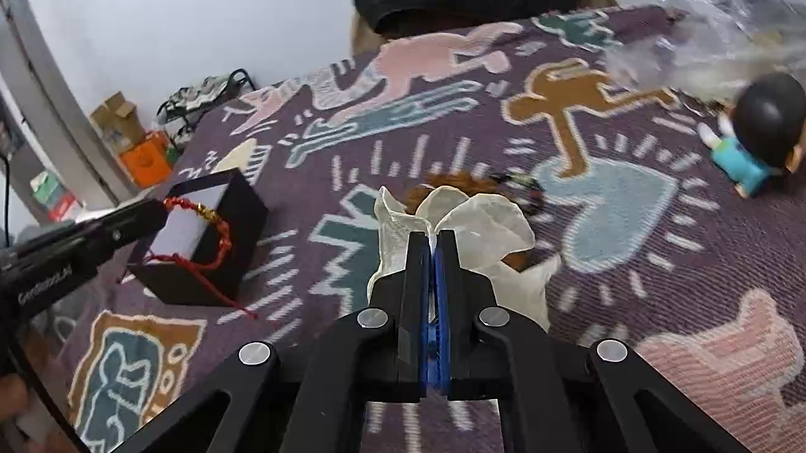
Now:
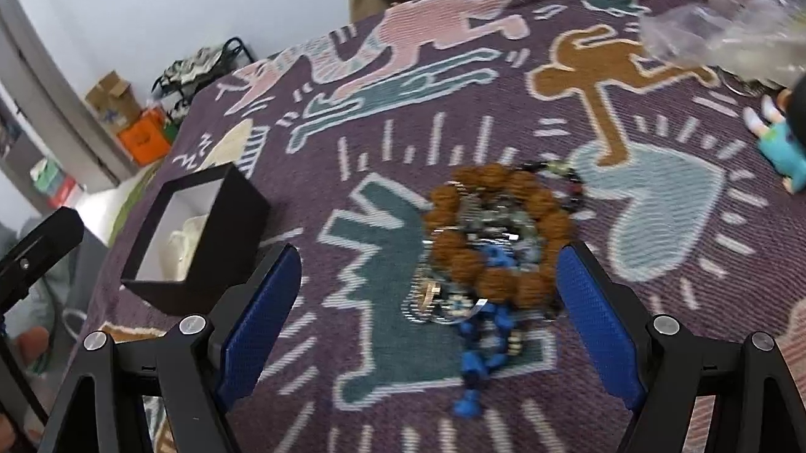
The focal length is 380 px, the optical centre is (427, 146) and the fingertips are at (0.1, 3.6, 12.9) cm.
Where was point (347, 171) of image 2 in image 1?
[339, 183]
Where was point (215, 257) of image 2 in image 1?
[217, 247]
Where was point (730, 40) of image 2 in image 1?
[681, 62]
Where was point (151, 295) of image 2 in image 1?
[155, 284]
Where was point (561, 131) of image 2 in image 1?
[528, 149]
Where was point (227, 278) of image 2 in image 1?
[226, 267]
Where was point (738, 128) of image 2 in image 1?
[694, 143]
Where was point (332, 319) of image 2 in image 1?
[316, 304]
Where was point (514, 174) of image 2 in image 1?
[482, 184]
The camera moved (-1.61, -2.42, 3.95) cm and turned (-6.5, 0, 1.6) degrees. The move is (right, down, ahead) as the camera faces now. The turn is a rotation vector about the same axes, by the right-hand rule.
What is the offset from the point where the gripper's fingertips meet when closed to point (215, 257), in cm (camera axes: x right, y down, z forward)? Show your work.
Match in image 1: (217, 247)
Lens distortion: large, but it has little effect on this depth
Without the rotation = (217, 247) rotated by (6.5, 0, -1.6) degrees = (224, 208)
Shift in y = 208 − 257 = -49 px
Pixels from centre = 208 − 146 = 62 px
Depth = (focal length × move down − pixels from centre × move ahead) ÷ shift = (380 × (-2.42) − 62 × 3.95) ÷ (-49) = (-919.6 − 244.9) ÷ (-49) = -1164.5 ÷ (-49) = 23.8 cm
Right of the camera ≈ -15.5 cm
Down from the camera ≈ 8.1 cm
Offset = (right, down, depth) − fingertips = (-15.5, 8.1, 23.8) − (0.1, 3.6, 12.9) = (-15.6, 4.5, 10.9) cm
Between the fingers? no
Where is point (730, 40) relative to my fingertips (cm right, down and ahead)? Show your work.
Match in image 1: (681, 62)
Lens distortion: too large to triangulate
Estimated depth ≈ 19.4 cm
Right of the camera ≈ 21.1 cm
Down from the camera ≈ -7.4 cm
Offset = (right, down, depth) − fingertips = (21.1, -7.4, 19.4) − (0.1, 3.6, 12.9) = (21.0, -11.0, 6.5) cm
Between the fingers? no
